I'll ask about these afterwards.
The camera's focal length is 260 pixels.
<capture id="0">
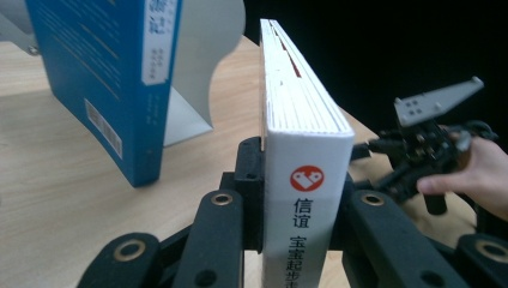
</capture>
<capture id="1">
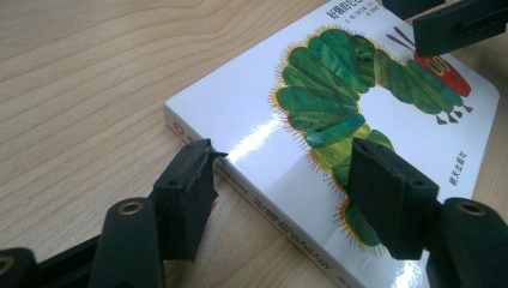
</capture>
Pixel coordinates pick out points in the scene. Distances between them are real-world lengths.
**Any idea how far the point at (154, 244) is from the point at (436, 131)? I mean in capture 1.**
Straight line: 0.150m.

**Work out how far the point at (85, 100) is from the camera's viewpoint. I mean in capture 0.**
0.249m.

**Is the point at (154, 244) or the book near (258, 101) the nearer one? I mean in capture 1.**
Pretty sure it's the point at (154, 244).

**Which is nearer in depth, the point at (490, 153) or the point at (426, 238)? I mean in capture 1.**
The point at (426, 238) is the nearer one.

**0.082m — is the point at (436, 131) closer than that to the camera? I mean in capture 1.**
No

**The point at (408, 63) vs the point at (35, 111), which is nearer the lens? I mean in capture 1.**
The closer one is the point at (35, 111).

